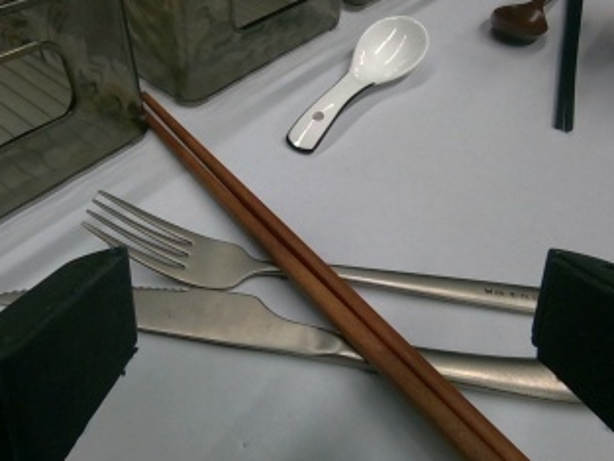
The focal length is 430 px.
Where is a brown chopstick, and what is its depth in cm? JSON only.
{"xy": [487, 450], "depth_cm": 12.8}
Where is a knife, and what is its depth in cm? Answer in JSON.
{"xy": [210, 316], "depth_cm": 15.6}
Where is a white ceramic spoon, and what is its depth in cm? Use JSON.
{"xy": [393, 44], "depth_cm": 27.2}
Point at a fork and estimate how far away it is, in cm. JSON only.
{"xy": [210, 263], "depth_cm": 17.1}
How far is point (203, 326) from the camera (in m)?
0.153
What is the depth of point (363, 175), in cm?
21.4
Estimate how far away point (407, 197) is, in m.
0.208
